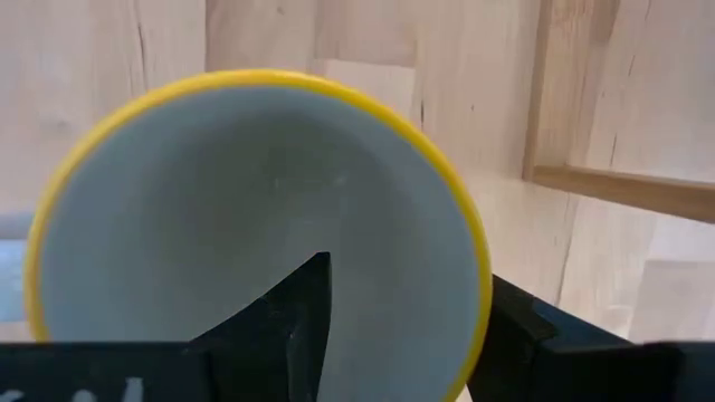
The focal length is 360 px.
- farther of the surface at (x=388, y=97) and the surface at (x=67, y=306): the surface at (x=388, y=97)
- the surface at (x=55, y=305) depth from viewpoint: 70 millimeters
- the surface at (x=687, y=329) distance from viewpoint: 206 millimeters
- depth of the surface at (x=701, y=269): 200 millimeters
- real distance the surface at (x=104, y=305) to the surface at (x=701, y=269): 277 millimeters
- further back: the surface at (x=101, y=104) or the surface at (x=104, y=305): the surface at (x=101, y=104)
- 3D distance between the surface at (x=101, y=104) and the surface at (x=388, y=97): 123 millimeters
